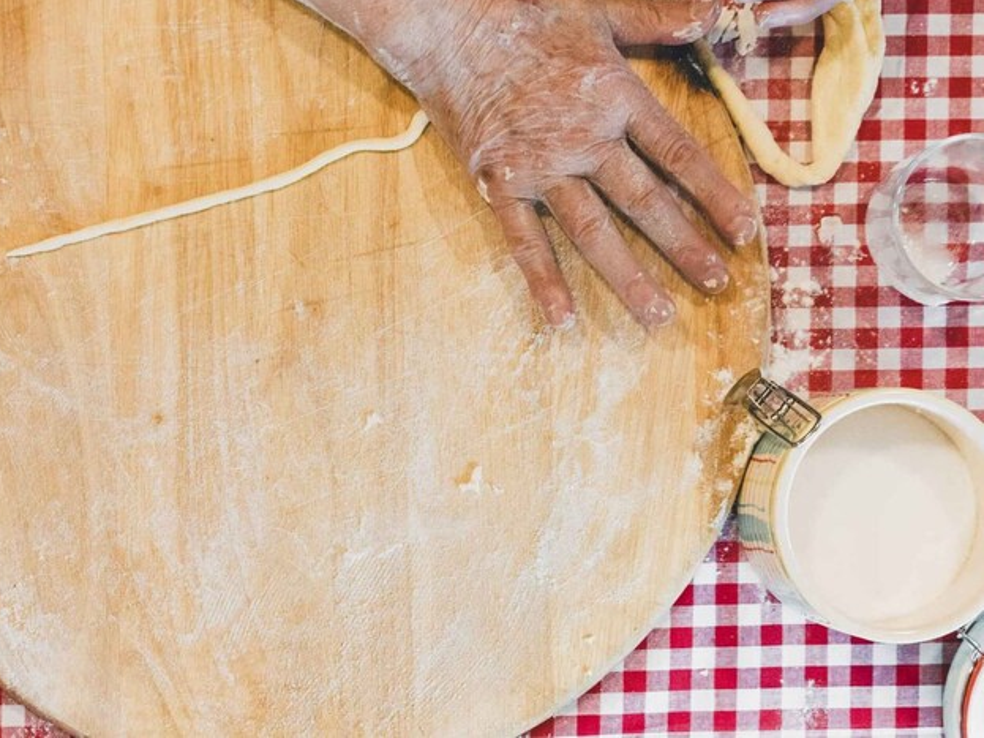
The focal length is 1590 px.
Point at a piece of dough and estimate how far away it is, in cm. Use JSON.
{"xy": [234, 195], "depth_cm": 76.8}
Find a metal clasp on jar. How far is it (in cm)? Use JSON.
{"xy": [776, 408], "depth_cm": 74.5}
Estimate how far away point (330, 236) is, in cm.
77.3
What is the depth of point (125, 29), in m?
0.78
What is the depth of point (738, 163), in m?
0.77
